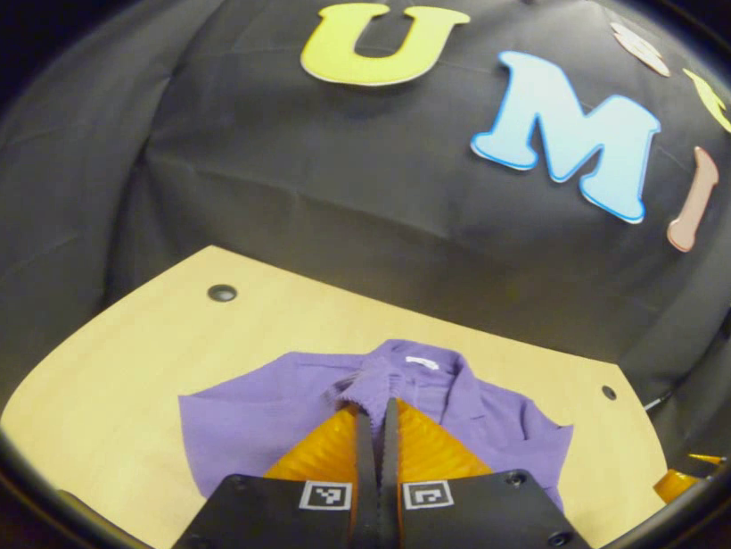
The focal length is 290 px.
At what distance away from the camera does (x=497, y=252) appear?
20.95 inches

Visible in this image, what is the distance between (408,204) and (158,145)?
0.783 meters

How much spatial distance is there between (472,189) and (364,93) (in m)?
0.316

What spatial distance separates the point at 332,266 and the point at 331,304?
0.109m

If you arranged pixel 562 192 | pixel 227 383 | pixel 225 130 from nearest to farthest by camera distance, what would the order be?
pixel 227 383 → pixel 562 192 → pixel 225 130

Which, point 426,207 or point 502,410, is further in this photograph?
point 426,207

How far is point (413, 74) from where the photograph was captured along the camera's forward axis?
1.434 ft

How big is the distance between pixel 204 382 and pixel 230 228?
47.2 cm

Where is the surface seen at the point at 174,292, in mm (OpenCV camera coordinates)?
(-375, 37, 467)

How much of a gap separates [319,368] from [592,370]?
0.677m

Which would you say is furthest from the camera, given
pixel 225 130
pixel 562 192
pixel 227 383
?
pixel 225 130

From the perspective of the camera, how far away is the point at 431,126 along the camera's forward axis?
0.476 metres

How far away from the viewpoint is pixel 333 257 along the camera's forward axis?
62.5cm

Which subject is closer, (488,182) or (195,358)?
(195,358)

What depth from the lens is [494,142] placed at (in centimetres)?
44.8

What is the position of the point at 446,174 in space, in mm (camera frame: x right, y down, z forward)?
(154, -221, 508)

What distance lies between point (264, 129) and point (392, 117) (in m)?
0.289

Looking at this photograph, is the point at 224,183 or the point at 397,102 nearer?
the point at 397,102

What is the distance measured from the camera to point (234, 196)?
0.623 meters

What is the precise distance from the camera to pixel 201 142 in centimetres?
58.3

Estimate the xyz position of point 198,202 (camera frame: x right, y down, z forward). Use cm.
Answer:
(-45.3, -22.3, 65.4)

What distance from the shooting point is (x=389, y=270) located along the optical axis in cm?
60.7

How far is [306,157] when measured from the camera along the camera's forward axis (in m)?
0.551
